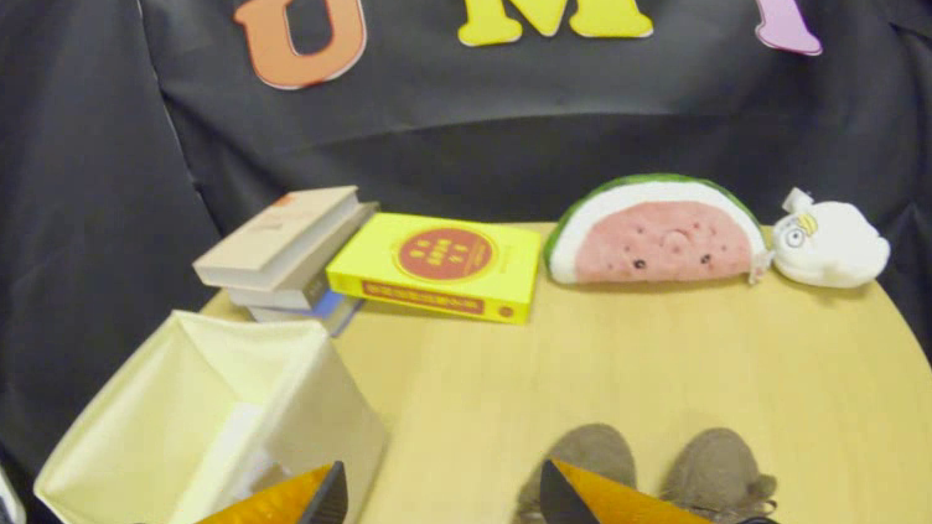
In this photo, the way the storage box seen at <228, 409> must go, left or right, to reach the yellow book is right.
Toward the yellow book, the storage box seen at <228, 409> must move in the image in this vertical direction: up.
